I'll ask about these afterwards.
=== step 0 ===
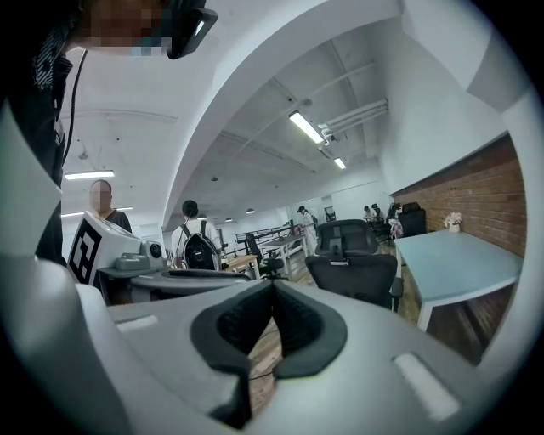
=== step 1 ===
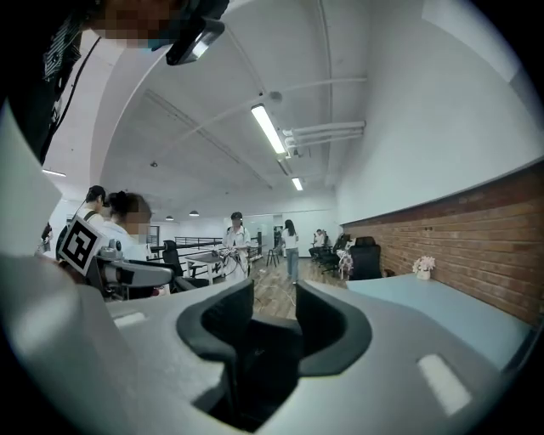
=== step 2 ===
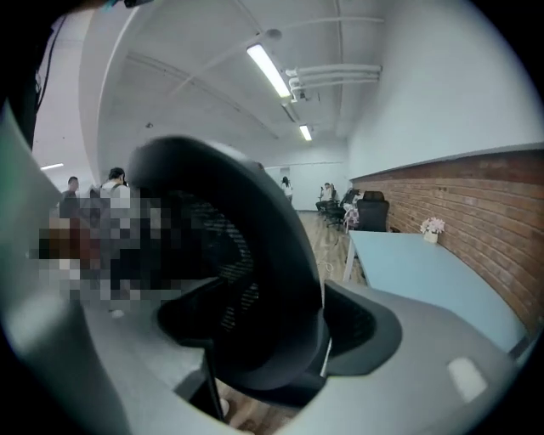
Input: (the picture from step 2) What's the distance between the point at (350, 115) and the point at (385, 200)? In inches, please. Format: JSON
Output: {"estimate_in": 105}
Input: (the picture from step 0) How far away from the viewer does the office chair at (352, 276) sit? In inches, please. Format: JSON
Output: {"estimate_in": 24}
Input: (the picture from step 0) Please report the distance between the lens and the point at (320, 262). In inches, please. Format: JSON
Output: {"estimate_in": 29}
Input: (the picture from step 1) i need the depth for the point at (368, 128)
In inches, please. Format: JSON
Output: {"estimate_in": 57}
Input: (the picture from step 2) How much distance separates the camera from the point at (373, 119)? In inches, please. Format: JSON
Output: {"estimate_in": 63}
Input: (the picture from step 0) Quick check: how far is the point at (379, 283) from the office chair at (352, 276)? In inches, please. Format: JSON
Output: {"estimate_in": 6}
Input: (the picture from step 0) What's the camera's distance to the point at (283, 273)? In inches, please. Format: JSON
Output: {"estimate_in": 118}
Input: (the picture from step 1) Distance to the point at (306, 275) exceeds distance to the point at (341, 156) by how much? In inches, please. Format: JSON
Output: {"estimate_in": 25}
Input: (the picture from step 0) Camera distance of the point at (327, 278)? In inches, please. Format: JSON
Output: {"estimate_in": 28}
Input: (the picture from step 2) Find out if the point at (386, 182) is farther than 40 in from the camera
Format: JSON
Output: {"estimate": true}
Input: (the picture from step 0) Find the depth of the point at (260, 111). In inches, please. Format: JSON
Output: {"estimate_in": 69}
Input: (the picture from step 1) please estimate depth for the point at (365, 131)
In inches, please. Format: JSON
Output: {"estimate_in": 61}
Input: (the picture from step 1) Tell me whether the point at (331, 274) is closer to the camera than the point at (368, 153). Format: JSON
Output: {"estimate": false}
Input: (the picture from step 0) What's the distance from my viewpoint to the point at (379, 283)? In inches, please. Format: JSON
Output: {"estimate_in": 21}
